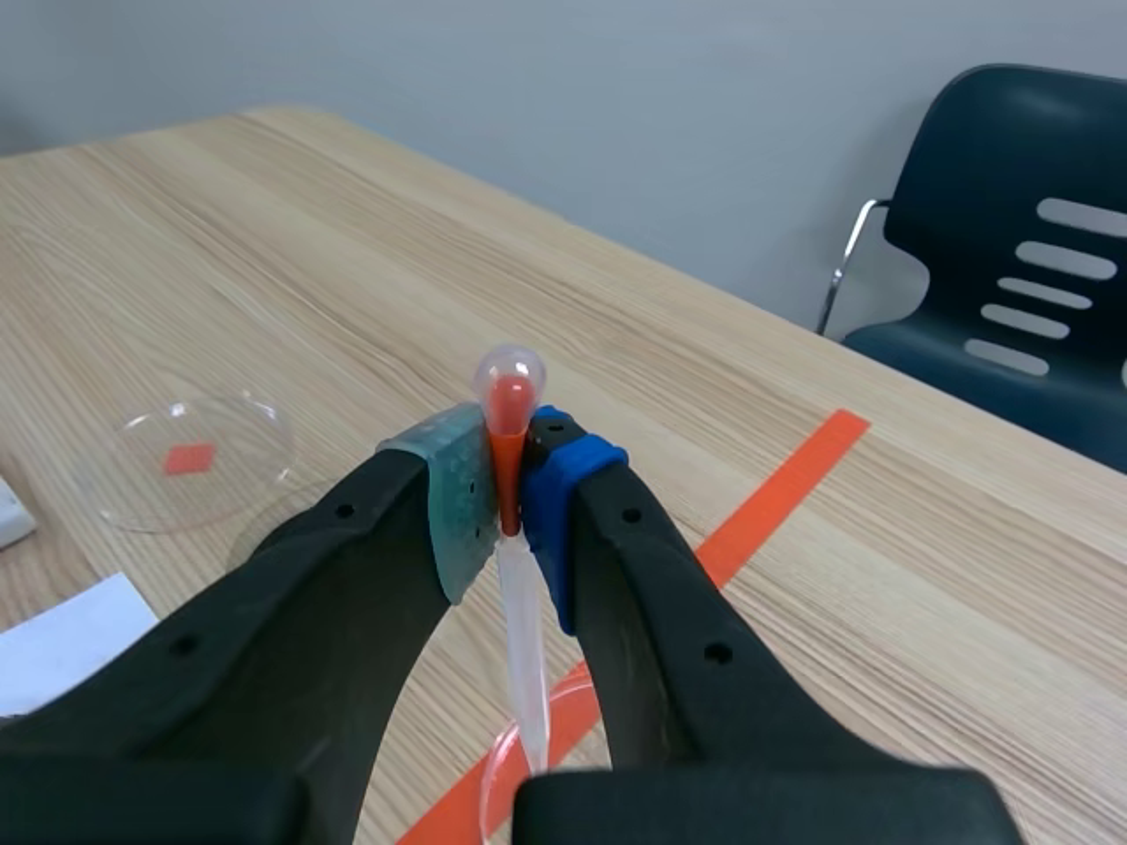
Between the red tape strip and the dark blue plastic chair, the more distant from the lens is the dark blue plastic chair.
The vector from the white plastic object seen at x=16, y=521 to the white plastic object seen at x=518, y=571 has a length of 275 mm.
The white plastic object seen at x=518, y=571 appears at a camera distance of 129 mm.
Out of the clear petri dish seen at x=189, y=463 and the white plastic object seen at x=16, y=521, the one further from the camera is the clear petri dish.
